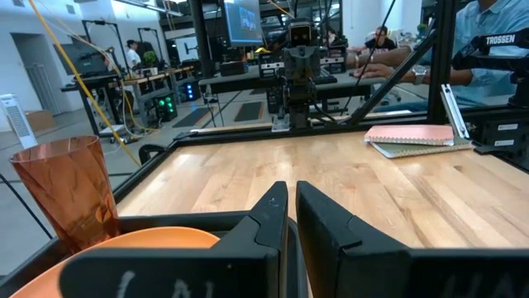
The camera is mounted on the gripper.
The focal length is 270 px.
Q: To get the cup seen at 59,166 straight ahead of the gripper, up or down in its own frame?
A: Down
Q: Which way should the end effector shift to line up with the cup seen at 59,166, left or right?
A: Left
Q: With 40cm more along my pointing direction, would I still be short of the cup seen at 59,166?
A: No
